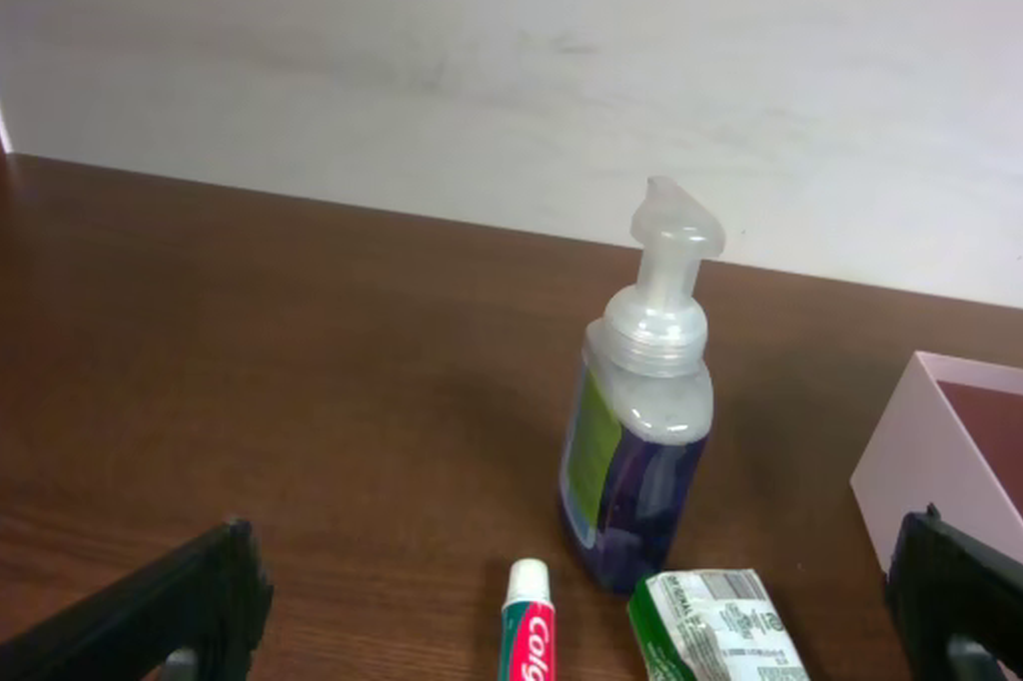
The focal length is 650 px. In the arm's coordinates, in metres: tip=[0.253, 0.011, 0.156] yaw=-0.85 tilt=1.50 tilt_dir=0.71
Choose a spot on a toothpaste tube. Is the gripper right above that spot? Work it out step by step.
Toothpaste tube: at (526, 610)
Where the gripper would land: below the picture
Error right in the picture ≈ 0.000 m
Error up in the picture ≈ 0.096 m
Picture right, in the arm's axes = (cos(yaw), sin(yaw)) = (cos(-0.85), sin(-0.85)) = (0.660, -0.751)
Picture up, in the arm's axes = (-sin(yaw), cos(yaw)) = (0.751, 0.660)
Move = error right · picture right + error up · picture up = 0.000 · (0.660, -0.751) + 0.096 · (0.751, 0.660) = (0.072, 0.063) m
New position = tip + move = (0.253, 0.011) + (0.072, 0.063) = (0.325, 0.074) m
Length of the move = √(0.072² + 0.063²) = 0.096 m
Lined up (within 0.02 m)? 0.096 ≥ 0.02, so no
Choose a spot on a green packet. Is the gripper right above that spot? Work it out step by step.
Green packet: at (712, 634)
Where the gripper would land: below the picture
Error right in the picture ≈ 0.068 m
Error up in the picture ≈ 0.084 m
Picture right, in the arm's axes = (cos(yaw), sin(yaw)) = (cos(-0.85), sin(-0.85)) = (0.660, -0.751)
Picture up, in the arm's axes = (-sin(yaw), cos(yaw)) = (0.751, 0.660)
Move = error right · picture right + error up · picture up = 0.068 · (0.660, -0.751) + 0.084 · (0.751, 0.660) = (0.108, 0.004) m
New position = tip + move = (0.253, 0.011) + (0.108, 0.004) = (0.361, 0.015) m
Length of the move = √(0.108² + 0.004²) = 0.108 m
Lined up (within 0.02 m)? 0.108 ≥ 0.02, so no
